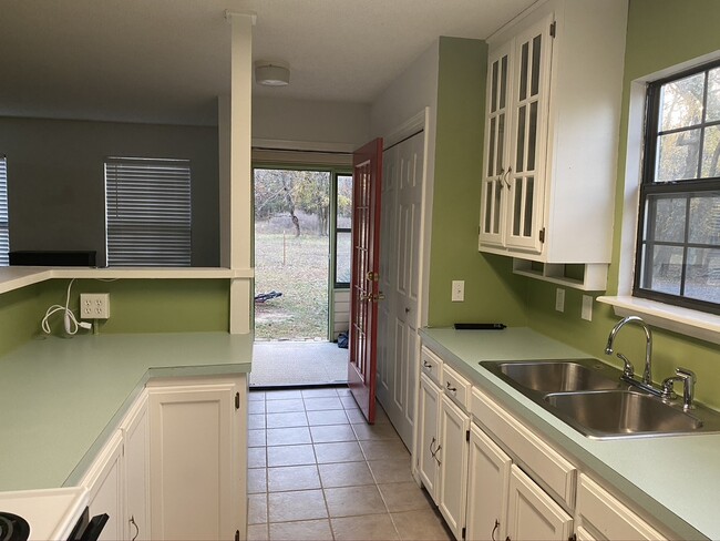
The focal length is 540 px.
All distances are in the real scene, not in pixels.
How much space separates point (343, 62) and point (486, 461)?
2.40m

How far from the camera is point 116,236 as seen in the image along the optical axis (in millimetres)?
5668

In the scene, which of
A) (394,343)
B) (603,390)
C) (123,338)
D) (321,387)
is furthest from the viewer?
(321,387)

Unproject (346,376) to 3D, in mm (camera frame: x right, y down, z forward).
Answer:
(-129, 985, 5027)

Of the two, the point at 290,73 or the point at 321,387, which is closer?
the point at 290,73

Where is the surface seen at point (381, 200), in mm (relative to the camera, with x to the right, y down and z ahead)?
(161, -525, 4031)

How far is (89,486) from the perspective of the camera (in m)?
1.38

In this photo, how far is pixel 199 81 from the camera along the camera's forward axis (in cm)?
380

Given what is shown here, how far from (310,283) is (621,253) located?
16.6 feet

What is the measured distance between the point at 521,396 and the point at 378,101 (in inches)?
115

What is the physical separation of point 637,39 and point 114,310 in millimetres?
2586

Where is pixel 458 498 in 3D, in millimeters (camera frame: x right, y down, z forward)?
(431, 1000, 2373)

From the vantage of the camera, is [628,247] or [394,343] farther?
[394,343]

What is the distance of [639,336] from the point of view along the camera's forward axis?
6.81 ft

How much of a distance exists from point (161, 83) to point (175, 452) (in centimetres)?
280

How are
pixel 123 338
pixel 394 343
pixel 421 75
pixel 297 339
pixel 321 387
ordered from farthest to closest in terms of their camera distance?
1. pixel 297 339
2. pixel 321 387
3. pixel 394 343
4. pixel 421 75
5. pixel 123 338

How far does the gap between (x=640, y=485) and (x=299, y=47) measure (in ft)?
8.73

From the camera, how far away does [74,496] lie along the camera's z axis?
3.60ft

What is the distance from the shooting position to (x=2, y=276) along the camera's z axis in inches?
82.7

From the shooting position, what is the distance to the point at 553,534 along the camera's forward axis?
5.27 feet

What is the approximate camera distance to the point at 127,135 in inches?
218

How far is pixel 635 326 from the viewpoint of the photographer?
2.10 metres

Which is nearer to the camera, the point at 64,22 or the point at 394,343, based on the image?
the point at 64,22
